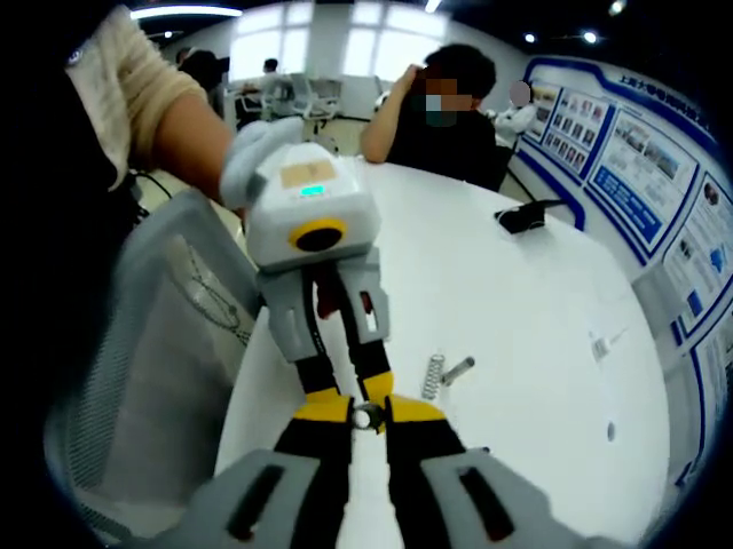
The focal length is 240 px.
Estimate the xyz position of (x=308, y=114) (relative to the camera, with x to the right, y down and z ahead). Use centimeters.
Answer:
(-64.4, -174.0, 200.5)

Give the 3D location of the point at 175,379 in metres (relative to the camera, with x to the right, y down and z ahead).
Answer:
(-0.209, 0.104, 0.179)

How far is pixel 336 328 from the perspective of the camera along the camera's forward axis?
27.3 cm

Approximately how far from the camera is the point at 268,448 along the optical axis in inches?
6.80

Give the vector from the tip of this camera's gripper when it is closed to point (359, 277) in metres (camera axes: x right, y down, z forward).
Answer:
(-0.011, -0.065, 0.030)

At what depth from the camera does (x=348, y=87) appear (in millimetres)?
3292

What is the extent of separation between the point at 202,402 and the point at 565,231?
99.5 centimetres

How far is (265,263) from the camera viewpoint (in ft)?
0.41

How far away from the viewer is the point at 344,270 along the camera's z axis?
0.15 meters

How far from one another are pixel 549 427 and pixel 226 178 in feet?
1.35

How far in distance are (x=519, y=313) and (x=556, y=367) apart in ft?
0.36

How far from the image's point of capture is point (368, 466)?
7.07 inches

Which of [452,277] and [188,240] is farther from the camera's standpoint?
[452,277]

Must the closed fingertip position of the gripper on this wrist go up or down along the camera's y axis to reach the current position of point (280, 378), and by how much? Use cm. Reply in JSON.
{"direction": "down", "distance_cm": 3.8}

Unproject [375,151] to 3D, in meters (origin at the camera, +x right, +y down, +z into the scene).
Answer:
(0.012, -0.345, 0.570)

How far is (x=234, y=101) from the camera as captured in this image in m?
2.31

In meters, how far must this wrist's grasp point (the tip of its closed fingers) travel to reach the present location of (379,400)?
0.02

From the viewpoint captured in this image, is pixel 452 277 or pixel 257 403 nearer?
pixel 257 403

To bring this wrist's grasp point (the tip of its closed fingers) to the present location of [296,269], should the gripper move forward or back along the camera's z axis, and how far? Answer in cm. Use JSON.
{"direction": "forward", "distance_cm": 2.3}

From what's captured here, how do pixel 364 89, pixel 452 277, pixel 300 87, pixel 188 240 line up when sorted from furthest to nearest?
pixel 364 89 → pixel 300 87 → pixel 452 277 → pixel 188 240

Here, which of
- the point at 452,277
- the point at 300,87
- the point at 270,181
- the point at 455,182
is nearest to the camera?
the point at 270,181

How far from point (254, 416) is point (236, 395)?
3.1 centimetres

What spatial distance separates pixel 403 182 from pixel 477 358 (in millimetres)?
438

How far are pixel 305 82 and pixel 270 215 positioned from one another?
270.1cm

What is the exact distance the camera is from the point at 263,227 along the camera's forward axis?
94 millimetres

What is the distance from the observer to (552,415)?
22.2 centimetres

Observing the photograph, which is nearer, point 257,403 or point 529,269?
point 257,403
